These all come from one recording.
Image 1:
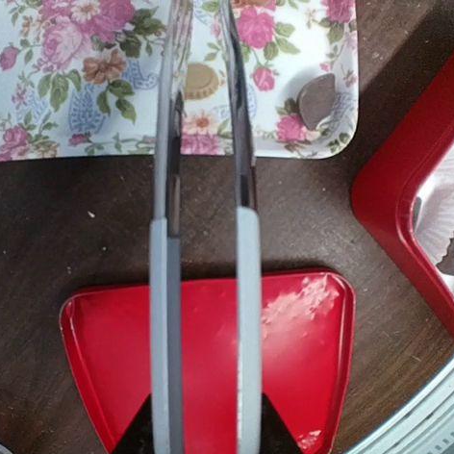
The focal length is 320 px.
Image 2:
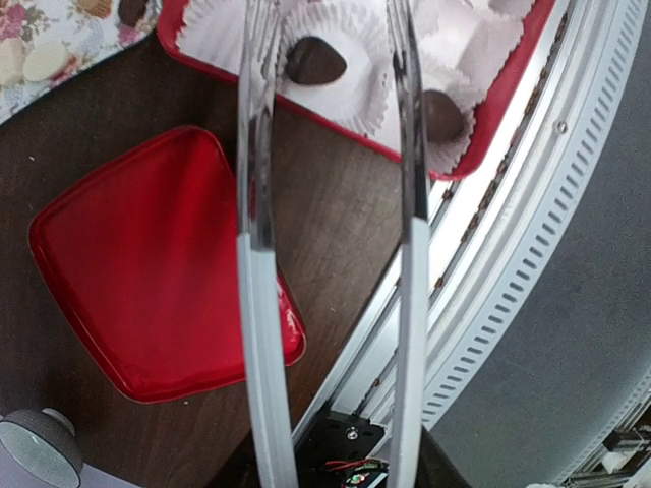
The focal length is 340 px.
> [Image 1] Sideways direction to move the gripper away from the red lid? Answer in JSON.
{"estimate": "left"}
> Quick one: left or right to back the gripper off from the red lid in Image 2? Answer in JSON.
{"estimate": "right"}
